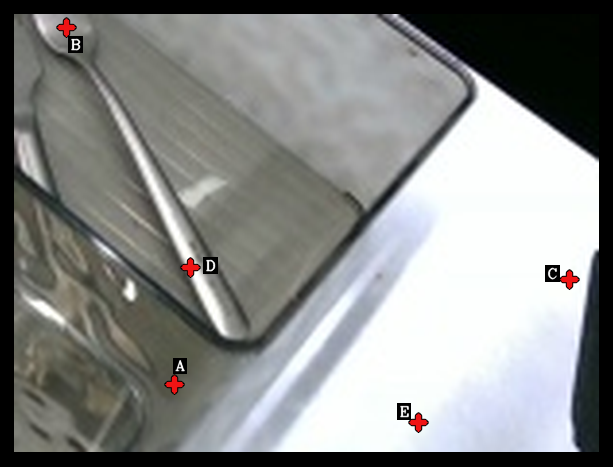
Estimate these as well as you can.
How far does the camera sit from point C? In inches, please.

around 14.7 in

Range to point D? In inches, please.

around 11.4 in

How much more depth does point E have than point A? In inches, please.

around 3.7 in

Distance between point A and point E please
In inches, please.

around 4.8 in

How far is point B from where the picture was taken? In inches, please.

around 13.1 in

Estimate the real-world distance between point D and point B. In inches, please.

around 4.7 in

